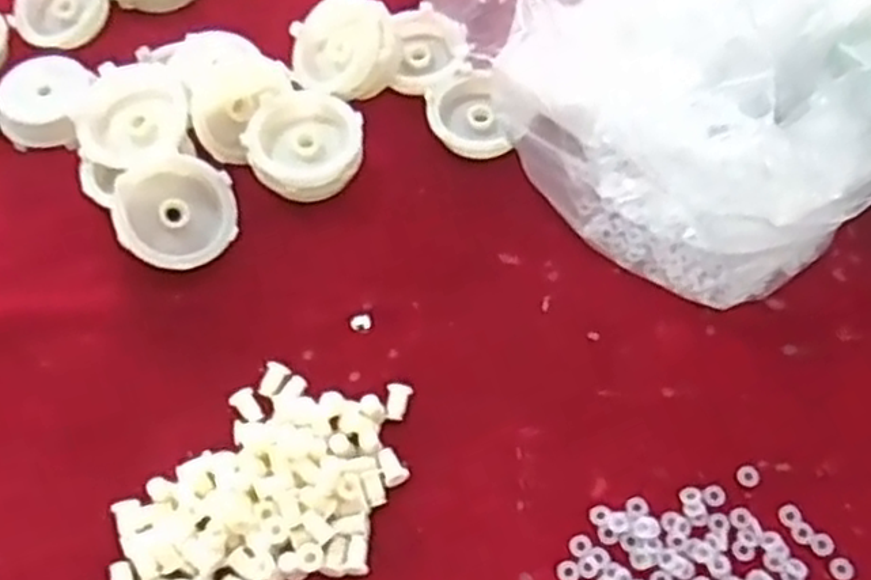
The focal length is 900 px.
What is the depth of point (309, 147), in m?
0.471
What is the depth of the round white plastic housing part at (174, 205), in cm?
46.4
